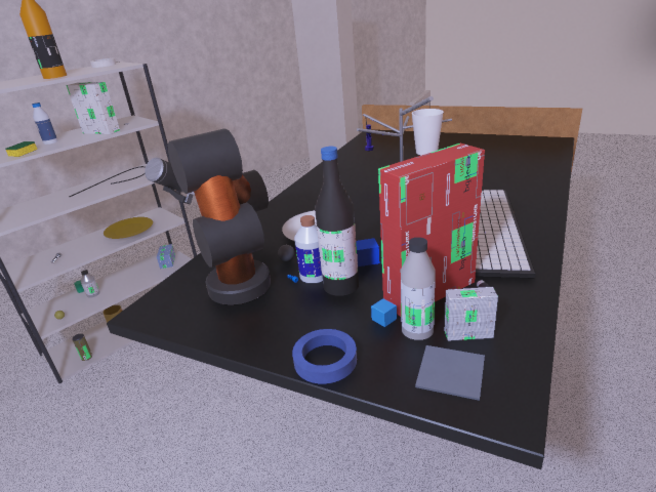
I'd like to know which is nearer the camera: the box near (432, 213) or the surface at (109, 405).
box near (432, 213)
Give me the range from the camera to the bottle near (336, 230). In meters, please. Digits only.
0.886
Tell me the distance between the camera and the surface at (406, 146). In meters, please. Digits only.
1.784
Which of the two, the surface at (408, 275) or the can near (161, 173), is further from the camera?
can near (161, 173)
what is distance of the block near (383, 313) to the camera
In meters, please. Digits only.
0.845
